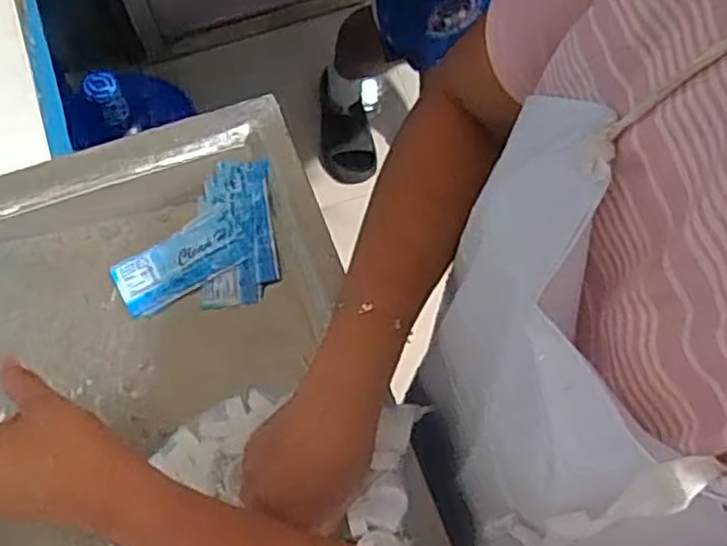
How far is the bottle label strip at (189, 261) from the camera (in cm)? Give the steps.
Opposite edges: (121, 298), (245, 221)
Real size ≈ 11.6 cm
Apparent size = √((245 - 121)² + (298 - 221)²) = 146 px
Focal length ≈ 690 px
Depth = focal length × real size / apparent size = 690 × 11.6 / 146 = 54.8 cm
